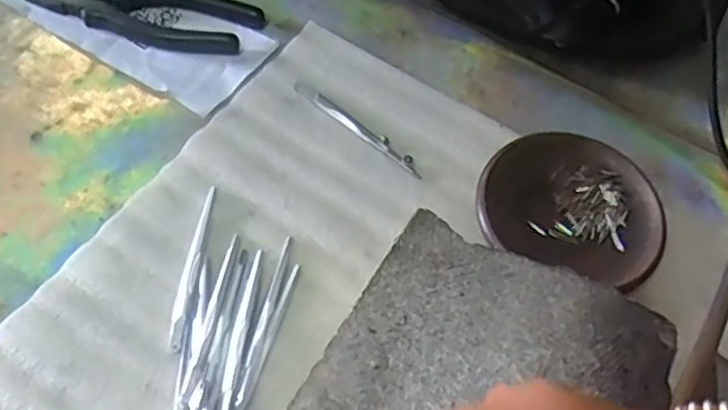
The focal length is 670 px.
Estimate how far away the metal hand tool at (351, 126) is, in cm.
44.2
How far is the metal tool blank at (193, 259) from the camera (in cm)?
38.0
